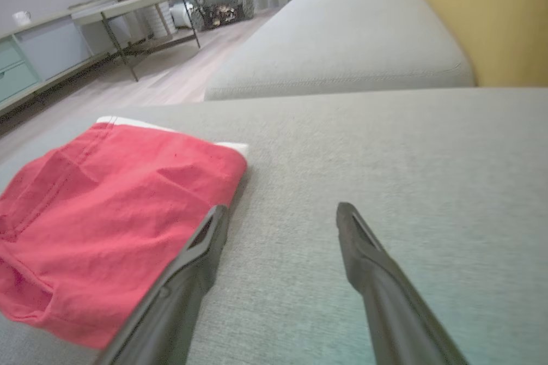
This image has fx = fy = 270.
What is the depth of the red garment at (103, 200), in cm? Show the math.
Physical size ≈ 15.5 cm
Opposite edges: (4, 315), (165, 130)
Apparent size = √((165 − 4)² + (315 − 130)²) = 245 px
Depth = focal length × physical size / apparent size = 270 × 15.5 / 245 = 17.1 cm
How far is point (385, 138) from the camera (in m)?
0.25
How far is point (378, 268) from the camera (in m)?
0.08
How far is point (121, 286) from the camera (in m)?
0.15
